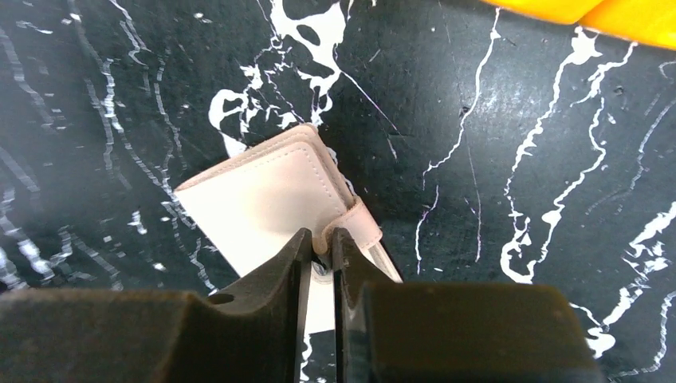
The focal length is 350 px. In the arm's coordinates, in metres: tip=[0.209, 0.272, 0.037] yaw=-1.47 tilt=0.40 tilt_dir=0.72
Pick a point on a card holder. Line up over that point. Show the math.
Card holder: at (273, 191)
Spot straight below the gripper: (324, 227)
Gap right in the image ~ -0.023 m
Gap up in the image ~ 0.013 m
Image right, in the arm's axes = (cos(yaw), sin(yaw)) = (cos(-1.47), sin(-1.47)) = (0.101, -0.995)
Image up, in the arm's axes = (-sin(yaw), cos(yaw)) = (0.995, 0.101)
Move = gap right * image right + gap up * image up = -0.023 * (0.101, -0.995) + 0.013 * (0.995, 0.101) = (0.011, 0.024) m
New position = tip + move = (0.209, 0.272) + (0.011, 0.024) = (0.220, 0.296) m
Distance to move = sqrt(0.011**2 + 0.024**2) = 0.026 m
Already lined up (within 0.02 m)? 0.026 >= 0.02, so no
